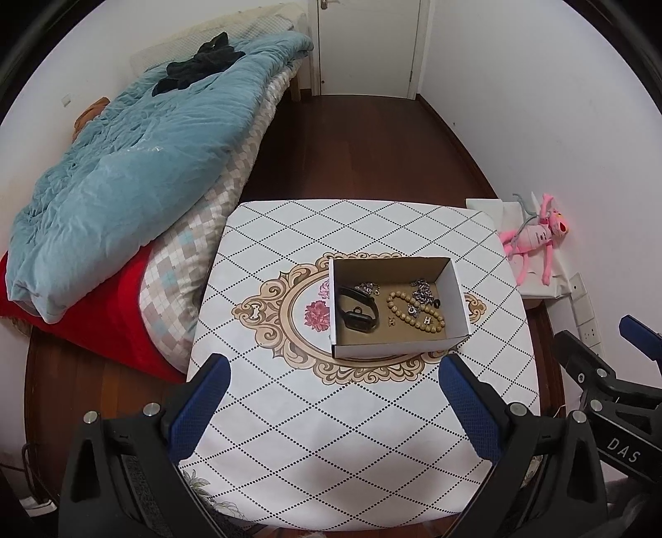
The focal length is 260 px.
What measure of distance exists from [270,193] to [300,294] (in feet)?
2.943

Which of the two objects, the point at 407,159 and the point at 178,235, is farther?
the point at 407,159

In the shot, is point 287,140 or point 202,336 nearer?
point 202,336

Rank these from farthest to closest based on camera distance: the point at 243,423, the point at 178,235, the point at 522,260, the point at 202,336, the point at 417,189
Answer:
the point at 417,189, the point at 522,260, the point at 178,235, the point at 202,336, the point at 243,423

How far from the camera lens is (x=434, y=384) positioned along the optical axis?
0.320 m

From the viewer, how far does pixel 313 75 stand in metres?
1.589

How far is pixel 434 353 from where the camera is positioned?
34.2 centimetres

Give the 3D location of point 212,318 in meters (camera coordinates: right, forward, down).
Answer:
(-0.189, 0.366, 0.058)

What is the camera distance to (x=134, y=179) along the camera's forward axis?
324 mm

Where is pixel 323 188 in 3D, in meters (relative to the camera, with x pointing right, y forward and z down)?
(-0.043, 1.148, -0.439)

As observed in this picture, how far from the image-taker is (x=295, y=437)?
28.7cm

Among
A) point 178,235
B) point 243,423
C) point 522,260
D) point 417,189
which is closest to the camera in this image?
point 243,423

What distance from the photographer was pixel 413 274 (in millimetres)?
373

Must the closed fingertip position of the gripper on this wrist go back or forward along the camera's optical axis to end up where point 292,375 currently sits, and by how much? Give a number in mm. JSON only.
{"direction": "forward", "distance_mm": 199}

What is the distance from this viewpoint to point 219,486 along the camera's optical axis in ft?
0.792

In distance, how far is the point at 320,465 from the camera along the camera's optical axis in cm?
26.8

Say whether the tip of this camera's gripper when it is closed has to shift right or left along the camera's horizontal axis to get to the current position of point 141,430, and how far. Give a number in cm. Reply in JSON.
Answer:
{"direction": "left", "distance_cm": 5.9}

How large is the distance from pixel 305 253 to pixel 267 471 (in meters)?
0.345

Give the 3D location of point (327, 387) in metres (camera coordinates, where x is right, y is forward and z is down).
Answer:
(-0.007, 0.322, 0.143)

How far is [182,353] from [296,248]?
0.276m

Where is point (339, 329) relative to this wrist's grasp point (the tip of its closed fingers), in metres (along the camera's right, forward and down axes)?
(0.010, 0.230, 0.034)

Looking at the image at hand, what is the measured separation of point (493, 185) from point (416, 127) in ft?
2.575

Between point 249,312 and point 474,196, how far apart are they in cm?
129.5

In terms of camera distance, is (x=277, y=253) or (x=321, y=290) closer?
(x=321, y=290)

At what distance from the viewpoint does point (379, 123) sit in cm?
149.4

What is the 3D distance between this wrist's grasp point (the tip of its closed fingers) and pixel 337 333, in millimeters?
230

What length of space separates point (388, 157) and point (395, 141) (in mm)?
220
